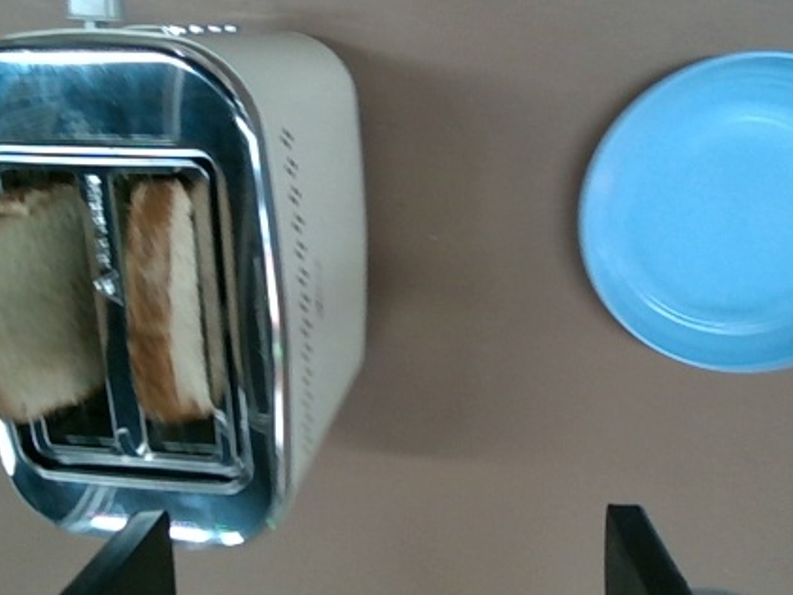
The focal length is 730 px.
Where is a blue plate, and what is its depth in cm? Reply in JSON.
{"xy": [756, 197], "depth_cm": 45.1}
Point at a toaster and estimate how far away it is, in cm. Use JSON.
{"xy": [242, 116], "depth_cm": 29.9}
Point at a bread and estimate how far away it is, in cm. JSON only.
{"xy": [12, 320], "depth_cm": 30.8}
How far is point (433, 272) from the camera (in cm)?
49.8
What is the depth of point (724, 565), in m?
0.54
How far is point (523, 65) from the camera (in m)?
0.45
